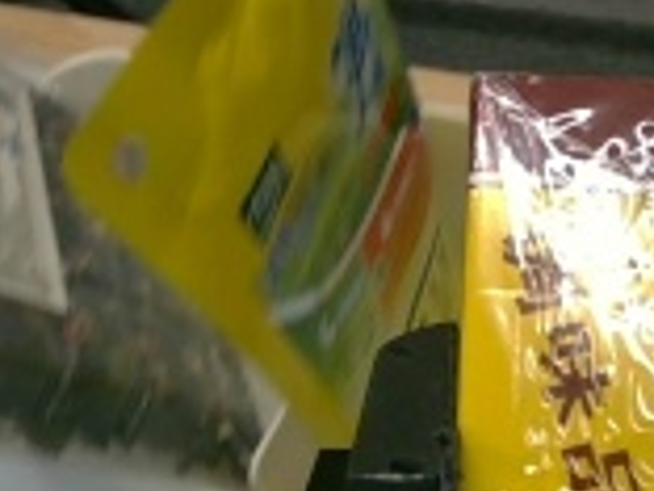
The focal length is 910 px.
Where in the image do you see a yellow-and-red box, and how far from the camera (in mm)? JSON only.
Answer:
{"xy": [589, 404], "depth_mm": 83}

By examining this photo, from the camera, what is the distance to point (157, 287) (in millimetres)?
314

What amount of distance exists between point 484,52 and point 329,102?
1.297 meters

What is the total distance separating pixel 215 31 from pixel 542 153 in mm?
94

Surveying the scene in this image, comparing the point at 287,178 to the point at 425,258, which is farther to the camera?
the point at 425,258

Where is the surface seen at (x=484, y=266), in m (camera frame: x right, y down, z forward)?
(0.016, 0.002, 0.090)

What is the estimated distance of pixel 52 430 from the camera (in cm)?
25.8

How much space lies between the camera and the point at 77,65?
37.6cm

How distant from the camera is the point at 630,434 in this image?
81mm

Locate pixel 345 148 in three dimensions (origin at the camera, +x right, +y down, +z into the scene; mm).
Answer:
(5, -22, 212)

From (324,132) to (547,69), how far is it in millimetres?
1263

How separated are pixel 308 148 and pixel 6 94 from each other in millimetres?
161

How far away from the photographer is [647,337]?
0.276 feet

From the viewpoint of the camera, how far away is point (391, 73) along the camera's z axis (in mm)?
238

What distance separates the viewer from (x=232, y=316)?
0.601 ft

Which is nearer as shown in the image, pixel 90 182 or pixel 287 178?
pixel 90 182

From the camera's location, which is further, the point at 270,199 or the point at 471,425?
the point at 270,199

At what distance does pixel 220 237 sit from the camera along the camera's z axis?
17.7cm
